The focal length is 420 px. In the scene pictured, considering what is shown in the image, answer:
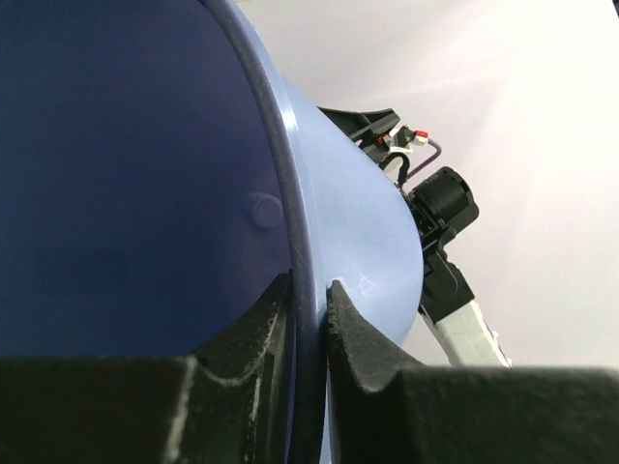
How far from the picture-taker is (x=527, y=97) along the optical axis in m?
0.833

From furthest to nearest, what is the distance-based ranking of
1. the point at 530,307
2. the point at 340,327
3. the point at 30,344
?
the point at 530,307 > the point at 30,344 > the point at 340,327

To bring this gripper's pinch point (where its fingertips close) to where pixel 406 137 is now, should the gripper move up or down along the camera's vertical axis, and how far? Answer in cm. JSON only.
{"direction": "up", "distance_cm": 13.2}

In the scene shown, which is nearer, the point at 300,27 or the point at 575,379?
the point at 575,379

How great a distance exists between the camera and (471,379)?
0.034 metres

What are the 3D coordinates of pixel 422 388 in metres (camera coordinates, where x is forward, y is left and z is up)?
(0.034, -0.009, -0.013)

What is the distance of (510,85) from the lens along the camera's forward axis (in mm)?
834

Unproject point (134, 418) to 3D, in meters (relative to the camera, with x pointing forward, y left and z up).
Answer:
(0.033, 0.014, -0.015)

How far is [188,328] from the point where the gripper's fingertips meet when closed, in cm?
5.6

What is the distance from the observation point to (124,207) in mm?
182

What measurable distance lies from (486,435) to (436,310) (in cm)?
47.4

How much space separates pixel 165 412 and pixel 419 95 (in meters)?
0.873

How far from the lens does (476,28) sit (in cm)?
84.0

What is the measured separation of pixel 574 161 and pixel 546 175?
6.5 centimetres

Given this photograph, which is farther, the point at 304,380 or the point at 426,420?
the point at 304,380

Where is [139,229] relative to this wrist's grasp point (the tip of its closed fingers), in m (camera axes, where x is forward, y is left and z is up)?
(0.032, 0.072, 0.021)

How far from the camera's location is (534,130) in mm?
830

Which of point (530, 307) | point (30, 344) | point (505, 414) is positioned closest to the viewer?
point (505, 414)

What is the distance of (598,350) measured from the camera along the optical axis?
0.810m

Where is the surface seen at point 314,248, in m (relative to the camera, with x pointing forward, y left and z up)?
(0.111, -0.001, -0.004)

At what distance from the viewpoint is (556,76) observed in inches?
32.95

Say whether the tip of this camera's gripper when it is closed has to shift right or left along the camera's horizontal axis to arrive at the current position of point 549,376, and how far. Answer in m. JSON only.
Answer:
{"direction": "right", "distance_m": 0.021}

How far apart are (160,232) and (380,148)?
13.43 inches

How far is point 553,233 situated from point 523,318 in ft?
0.585

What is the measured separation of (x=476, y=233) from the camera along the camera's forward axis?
81.0cm

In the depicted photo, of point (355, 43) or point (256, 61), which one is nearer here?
point (256, 61)

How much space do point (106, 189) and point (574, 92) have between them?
0.941 m
